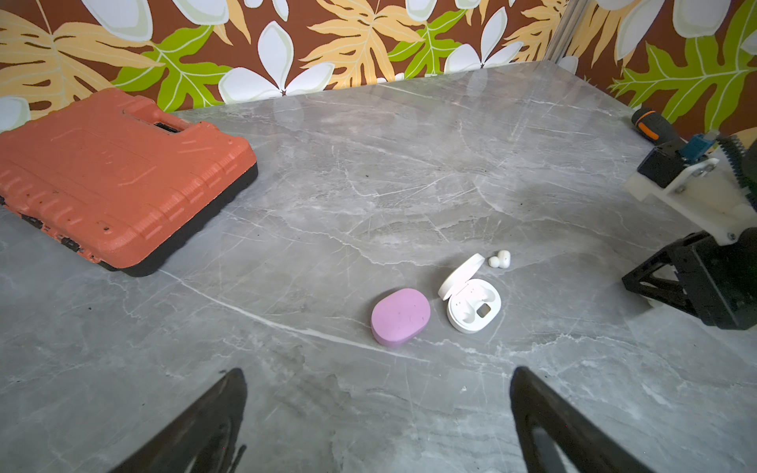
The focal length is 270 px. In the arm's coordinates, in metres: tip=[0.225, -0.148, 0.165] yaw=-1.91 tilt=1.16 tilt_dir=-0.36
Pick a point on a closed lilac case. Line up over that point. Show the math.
Closed lilac case: pixel (400, 321)
Where the gripper would land: (362, 435)
Offset right in the image ≈ 0.032 m
Offset up in the image ≈ 0.077 m
Image right, in the arm's axes = (cos(yaw), sin(yaw)) = (cos(-1.91), sin(-1.91)) = (-0.333, -0.943)
Image up, in the arm's axes = (-sin(yaw), cos(yaw)) = (0.943, -0.333)
Move = offset right × image right + offset up × image up = 0.032 × (-0.333, -0.943) + 0.077 × (0.943, -0.333) = (0.062, -0.056) m
Goal = tip + move = (0.225, -0.148) + (0.062, -0.056) = (0.287, -0.204) m
Distance to move = √(0.062² + (-0.056)²) = 0.084 m
Lined up before the move (within 0.02 m)? 0.084 ≥ 0.02, so no
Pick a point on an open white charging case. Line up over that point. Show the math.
Open white charging case: pixel (475, 306)
Where the gripper would land: (362, 435)
Offset right in the image ≈ 0.110 m
Offset up in the image ≈ 0.095 m
Image right, in the arm's axes = (cos(yaw), sin(yaw)) = (cos(-1.91), sin(-1.91)) = (-0.333, -0.943)
Image up, in the arm's axes = (-sin(yaw), cos(yaw)) = (0.943, -0.333)
Move = offset right × image right + offset up × image up = 0.110 × (-0.333, -0.943) + 0.095 × (0.943, -0.333) = (0.053, -0.135) m
Goal = tip + move = (0.225, -0.148) + (0.053, -0.135) = (0.278, -0.283) m
Distance to move = √(0.053² + (-0.135)²) = 0.145 m
Lined up before the move (within 0.02 m)? 0.145 ≥ 0.02, so no
